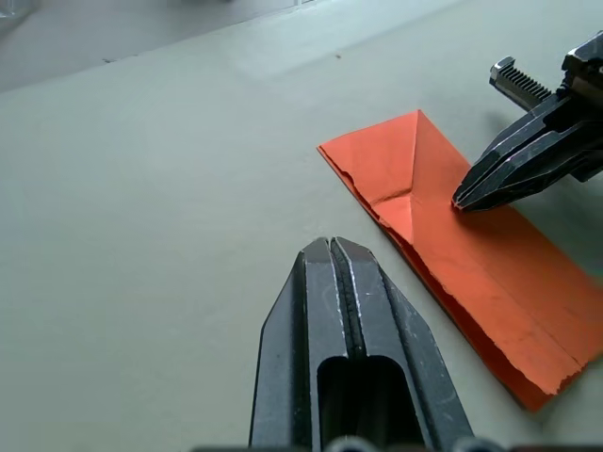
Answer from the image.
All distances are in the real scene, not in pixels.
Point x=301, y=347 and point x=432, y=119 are 19.6 centimetres apart.
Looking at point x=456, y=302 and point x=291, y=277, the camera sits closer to point x=291, y=277.
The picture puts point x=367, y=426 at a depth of 6.3 centimetres.
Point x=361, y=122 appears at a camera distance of 21.1 centimetres.
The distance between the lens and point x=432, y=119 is 22.1 centimetres.
